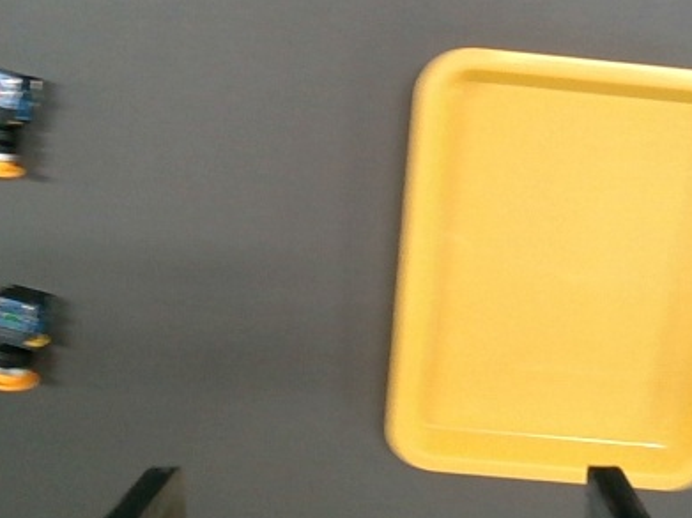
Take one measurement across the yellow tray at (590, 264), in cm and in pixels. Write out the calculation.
Actual size ≈ 33.4 cm
Edges: (566, 481), (608, 63)
Size in pixels = √((608 - 566)² + (481 - 63)²) = 420 px
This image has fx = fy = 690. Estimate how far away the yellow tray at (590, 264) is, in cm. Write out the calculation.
Distance from the camera = focal length × actual size / size in pixels = 690 × 33.4 / 420 = 54.9 cm
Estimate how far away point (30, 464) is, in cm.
59.7
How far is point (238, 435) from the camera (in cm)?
58.5
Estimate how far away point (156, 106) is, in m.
0.517
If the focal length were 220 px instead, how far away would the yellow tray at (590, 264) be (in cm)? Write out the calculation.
Distance from the camera = focal length × actual size / size in pixels = 220 × 33.4 / 420 = 17.5 cm
